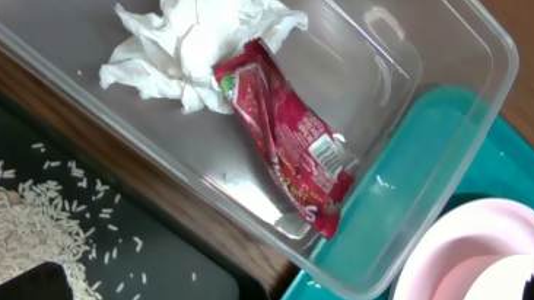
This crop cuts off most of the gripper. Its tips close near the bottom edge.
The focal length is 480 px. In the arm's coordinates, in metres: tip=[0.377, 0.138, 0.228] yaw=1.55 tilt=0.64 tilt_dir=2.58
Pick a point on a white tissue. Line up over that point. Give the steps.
White tissue: at (196, 19)
Going straight down, the gripper lands at: (169, 199)
Gap right in the picture: about 0.005 m
Gap up in the picture: about 0.107 m
Picture right, in the arm's axes = (cos(yaw), sin(yaw)) = (cos(1.55), sin(1.55)) = (0.021, 1.000)
Picture up, in the arm's axes = (-sin(yaw), cos(yaw)) = (-1.000, 0.021)
Move = gap right * picture right + gap up * picture up = 0.005 * (0.021, 1.000) + 0.107 * (-1.000, 0.021) = (-0.107, 0.007) m
New position = tip + move = (0.377, 0.138) + (-0.107, 0.007) = (0.270, 0.145) m
Distance to move = sqrt((-0.107)^2 + 0.007^2) = 0.107 m
Lined up before moving (within 0.02 m)? 0.107 >= 0.02, so no
